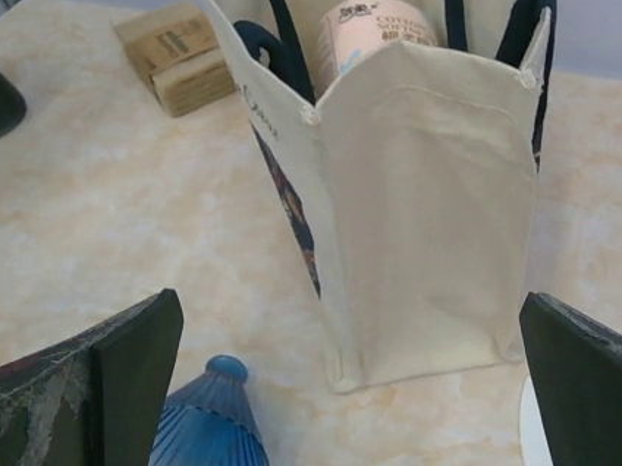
The point at (x=109, y=182) is it farther from camera than the point at (x=310, y=367)? yes
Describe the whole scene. A cream fabric bag with dark handles stands open on a beige, mottled surface, with a pale pink container showing at its top. Brown blocky items lie behind it to the left, and a ridged blue object is in front near the bottom. Two dark gripper fingers reach in from the lower left and right.
Along the viewing direction, how far away is the point at (x=495, y=156), in inches? Estimated at 11.1 inches.
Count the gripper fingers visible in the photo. There are two gripper fingers.
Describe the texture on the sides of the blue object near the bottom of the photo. Ridged, with narrow grooves
What is the depth value of the point near (x=373, y=31), in inches? The depth is 17.5 inches.
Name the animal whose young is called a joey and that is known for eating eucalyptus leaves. That animal is the koala.
What's nearer the camera in this picture, the point at (x=508, y=365) or the point at (x=28, y=125)? The point at (x=508, y=365) is closest.
